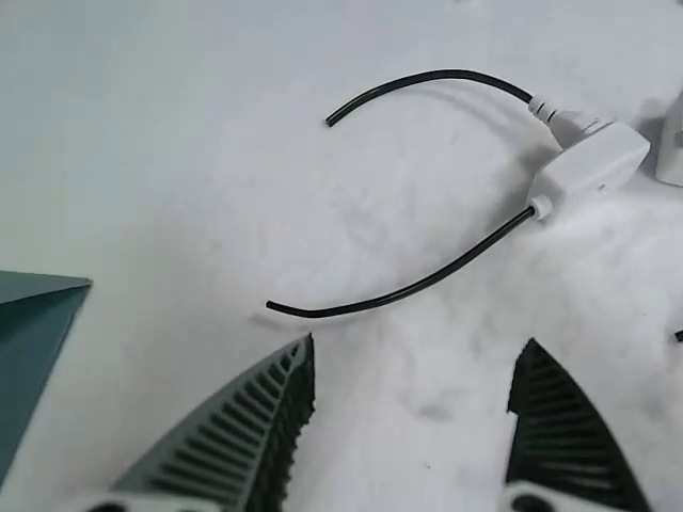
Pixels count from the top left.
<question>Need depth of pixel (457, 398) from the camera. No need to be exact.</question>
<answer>Around 18 centimeters.</answer>
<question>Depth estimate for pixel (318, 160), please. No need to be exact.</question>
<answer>23 centimeters, roughly.</answer>
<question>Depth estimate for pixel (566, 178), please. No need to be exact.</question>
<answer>19 centimeters from the camera.</answer>
